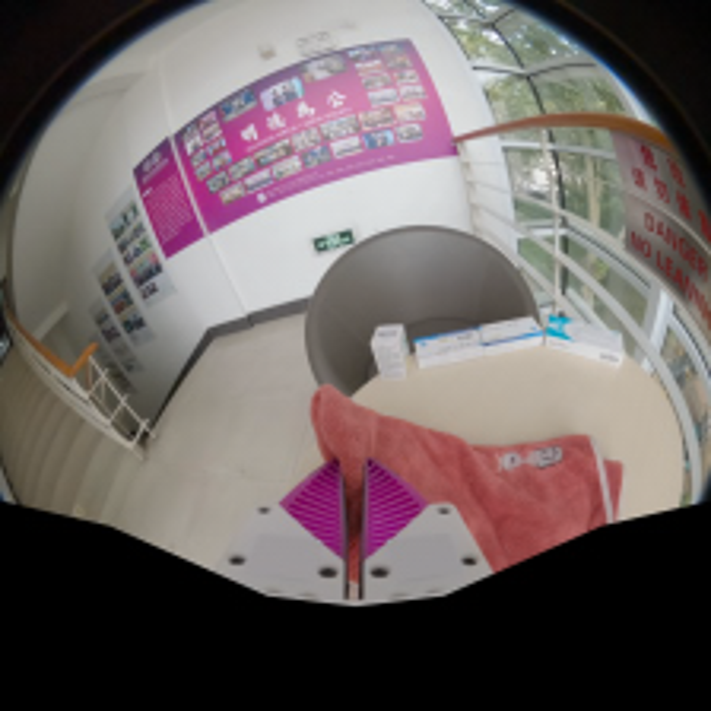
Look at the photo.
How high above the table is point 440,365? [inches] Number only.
0.0
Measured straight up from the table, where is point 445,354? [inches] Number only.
0.6
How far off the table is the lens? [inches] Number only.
11.8
